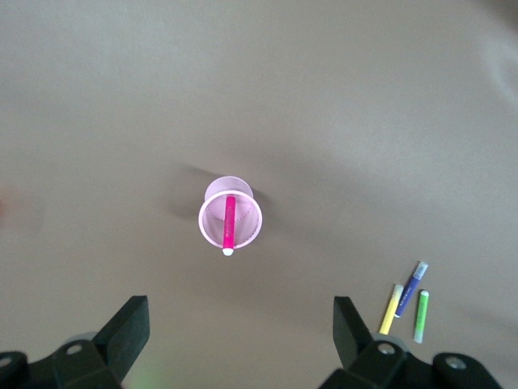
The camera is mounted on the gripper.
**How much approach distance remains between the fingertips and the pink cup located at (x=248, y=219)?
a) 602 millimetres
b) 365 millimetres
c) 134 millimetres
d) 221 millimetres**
b

